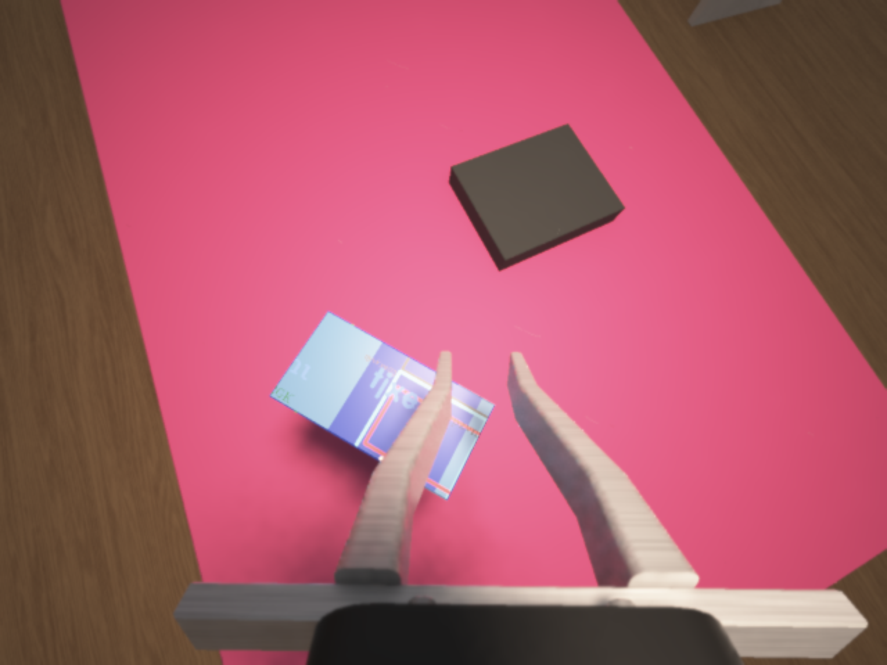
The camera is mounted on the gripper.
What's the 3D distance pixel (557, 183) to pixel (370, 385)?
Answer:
around 0.31 metres
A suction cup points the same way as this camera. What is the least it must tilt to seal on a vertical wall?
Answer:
around 74°
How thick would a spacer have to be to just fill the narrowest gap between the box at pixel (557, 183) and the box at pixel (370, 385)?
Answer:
around 0.15 metres
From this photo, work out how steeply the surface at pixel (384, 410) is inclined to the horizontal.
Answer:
around 0°
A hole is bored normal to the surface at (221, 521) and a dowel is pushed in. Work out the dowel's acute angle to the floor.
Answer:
around 90°
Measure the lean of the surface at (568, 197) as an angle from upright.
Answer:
around 90°
